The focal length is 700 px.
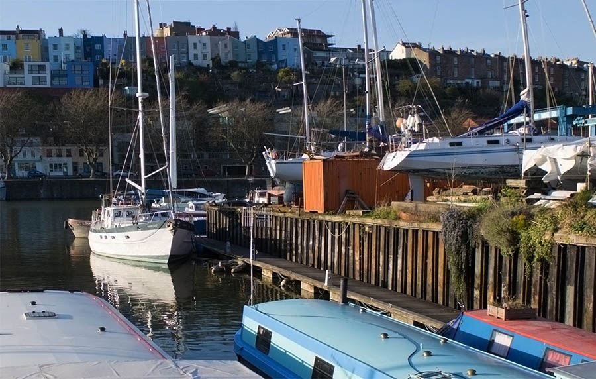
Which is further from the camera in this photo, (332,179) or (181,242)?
(181,242)

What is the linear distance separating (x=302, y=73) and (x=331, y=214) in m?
26.8

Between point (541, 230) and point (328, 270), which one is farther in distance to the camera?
point (328, 270)

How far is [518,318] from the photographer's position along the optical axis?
13234 mm

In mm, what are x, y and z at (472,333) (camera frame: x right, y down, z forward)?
(3334, 2752, 13281)

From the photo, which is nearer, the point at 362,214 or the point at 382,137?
the point at 362,214

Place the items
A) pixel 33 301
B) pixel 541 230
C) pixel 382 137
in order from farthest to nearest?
1. pixel 382 137
2. pixel 541 230
3. pixel 33 301

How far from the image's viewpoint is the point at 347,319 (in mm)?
13867

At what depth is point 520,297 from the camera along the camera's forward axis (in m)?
17.2

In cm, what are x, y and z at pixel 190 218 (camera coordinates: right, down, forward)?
(-705, 193, 4553)

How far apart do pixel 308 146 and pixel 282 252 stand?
16.7m

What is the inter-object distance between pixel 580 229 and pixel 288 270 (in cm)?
1459

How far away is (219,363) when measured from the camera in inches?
352

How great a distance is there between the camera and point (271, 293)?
27.7 metres

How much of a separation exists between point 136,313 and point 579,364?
62.2 feet

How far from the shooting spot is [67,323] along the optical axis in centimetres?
1201

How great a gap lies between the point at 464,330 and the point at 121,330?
6477mm

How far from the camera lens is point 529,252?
1705 cm

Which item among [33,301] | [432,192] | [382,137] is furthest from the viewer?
[382,137]

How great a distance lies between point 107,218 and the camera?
41.5m

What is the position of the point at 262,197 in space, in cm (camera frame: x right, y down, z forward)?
(-278, 60, 5453)

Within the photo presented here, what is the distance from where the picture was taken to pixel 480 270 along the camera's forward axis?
18906mm

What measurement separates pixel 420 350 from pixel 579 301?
587 centimetres
